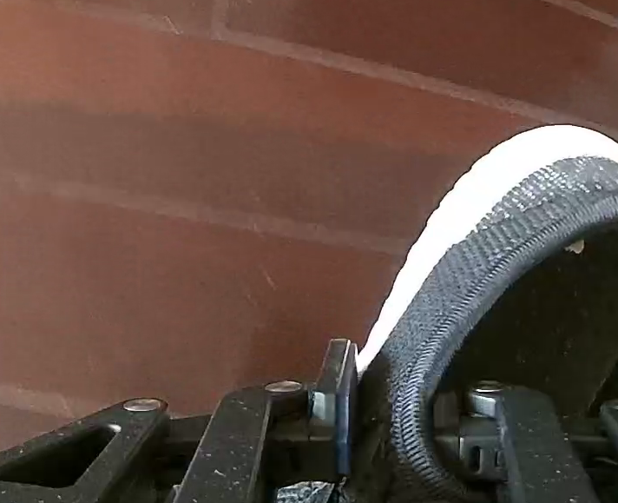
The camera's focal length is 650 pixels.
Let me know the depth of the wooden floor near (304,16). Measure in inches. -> 18.7 inches
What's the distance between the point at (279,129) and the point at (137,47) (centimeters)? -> 12.0 centimeters
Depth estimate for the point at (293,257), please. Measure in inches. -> 16.9 inches
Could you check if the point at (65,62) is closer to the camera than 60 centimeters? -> yes
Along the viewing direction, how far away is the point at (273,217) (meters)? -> 0.433 meters
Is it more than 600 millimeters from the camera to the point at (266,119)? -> no
